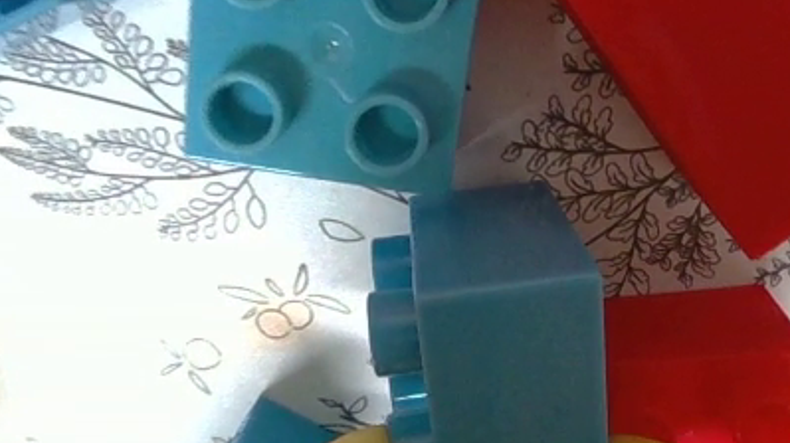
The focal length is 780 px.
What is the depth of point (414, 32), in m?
0.086
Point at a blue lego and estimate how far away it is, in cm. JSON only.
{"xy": [505, 380], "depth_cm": 8.1}
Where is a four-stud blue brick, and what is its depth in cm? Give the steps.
Location: (333, 32)
Endpoints: (189, 17), (469, 62)
Size in the image = √((469 − 189)² + (62 − 17)²) = 284 px
True size ≈ 3.1 cm
Depth = focal length × true size ÷ size in the image = 780 × 3.1 ÷ 284 = 8.5 cm
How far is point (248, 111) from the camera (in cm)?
8.8
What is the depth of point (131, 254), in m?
0.114
